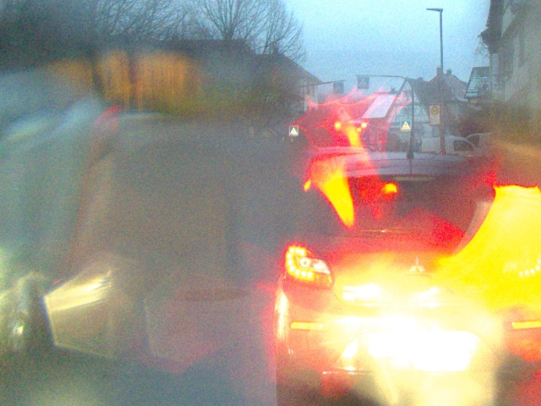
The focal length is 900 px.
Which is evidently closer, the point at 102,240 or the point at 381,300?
the point at 381,300

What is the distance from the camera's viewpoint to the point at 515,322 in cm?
478

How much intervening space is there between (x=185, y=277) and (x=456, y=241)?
6.37 m

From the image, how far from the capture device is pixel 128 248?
1011 cm

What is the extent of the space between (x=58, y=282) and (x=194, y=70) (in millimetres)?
29681

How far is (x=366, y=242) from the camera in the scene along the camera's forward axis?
4.91 meters

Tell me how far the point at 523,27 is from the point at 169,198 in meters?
11.4

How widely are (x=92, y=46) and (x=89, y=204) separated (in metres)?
21.7

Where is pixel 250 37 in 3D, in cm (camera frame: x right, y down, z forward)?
(-98, -787, 4513)

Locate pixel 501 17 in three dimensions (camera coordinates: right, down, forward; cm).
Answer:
(825, -632, 3142)

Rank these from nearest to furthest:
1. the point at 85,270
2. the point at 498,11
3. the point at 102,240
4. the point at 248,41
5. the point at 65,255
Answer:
the point at 65,255 < the point at 85,270 < the point at 102,240 < the point at 498,11 < the point at 248,41

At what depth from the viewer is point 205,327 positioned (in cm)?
798

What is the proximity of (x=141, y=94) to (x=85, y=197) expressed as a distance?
20698 millimetres

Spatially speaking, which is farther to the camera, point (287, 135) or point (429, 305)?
point (287, 135)

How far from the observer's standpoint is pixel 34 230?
23.8ft

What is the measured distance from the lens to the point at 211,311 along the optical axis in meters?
8.77

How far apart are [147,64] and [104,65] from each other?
9.98 feet

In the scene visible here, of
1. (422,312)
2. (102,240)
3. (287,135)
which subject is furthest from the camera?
(287,135)

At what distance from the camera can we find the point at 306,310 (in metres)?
4.94

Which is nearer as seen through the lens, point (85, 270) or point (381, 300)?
point (381, 300)

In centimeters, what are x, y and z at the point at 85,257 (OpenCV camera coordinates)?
(-161, 45, 823)

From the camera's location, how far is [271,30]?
153ft

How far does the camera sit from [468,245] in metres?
4.82
